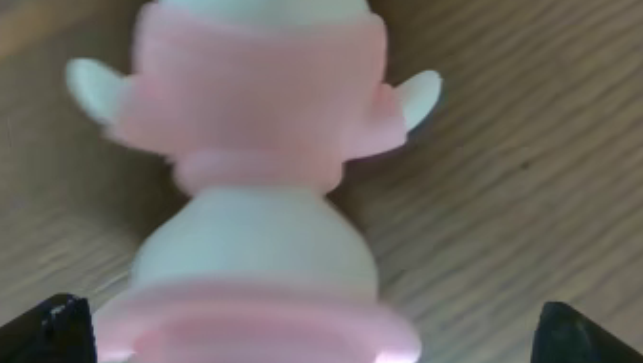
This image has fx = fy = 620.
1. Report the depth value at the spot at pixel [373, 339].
About 11.4 cm from the camera.
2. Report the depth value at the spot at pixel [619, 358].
About 7.7 cm from the camera.
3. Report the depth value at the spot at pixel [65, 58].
About 15.6 cm from the camera.
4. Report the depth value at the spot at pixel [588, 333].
About 8.3 cm from the camera.
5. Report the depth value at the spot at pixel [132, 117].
About 12.4 cm from the camera.
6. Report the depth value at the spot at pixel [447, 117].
About 16.0 cm from the camera.
